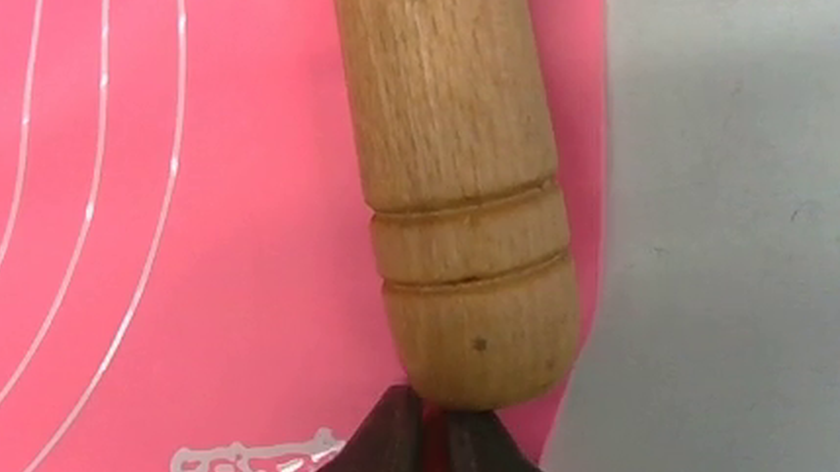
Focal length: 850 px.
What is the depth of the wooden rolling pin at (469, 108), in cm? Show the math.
True size ≈ 2.7 cm
Edge pixels: (356, 128), (543, 96)
Size in the image = √((543 − 356)² + (128 − 96)²) = 190 px
Depth = focal length × true size / size in the image = 850 × 2.7 / 190 = 12.1 cm
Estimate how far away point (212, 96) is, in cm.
13.5
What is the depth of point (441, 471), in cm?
13.8
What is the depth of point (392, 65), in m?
0.114
